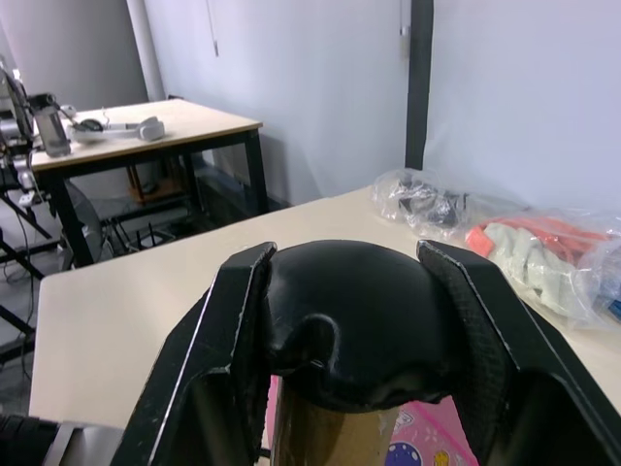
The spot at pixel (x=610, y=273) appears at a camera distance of 20 inches.
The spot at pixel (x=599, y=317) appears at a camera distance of 19 inches.
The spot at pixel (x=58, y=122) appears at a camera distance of 53 inches.
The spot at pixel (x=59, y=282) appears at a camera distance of 27 inches.
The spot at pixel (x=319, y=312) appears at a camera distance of 3 inches.
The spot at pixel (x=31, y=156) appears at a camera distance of 55 inches.
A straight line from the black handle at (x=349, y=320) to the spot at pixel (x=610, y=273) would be 24 inches long.
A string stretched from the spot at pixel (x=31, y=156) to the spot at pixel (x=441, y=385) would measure 69 inches.
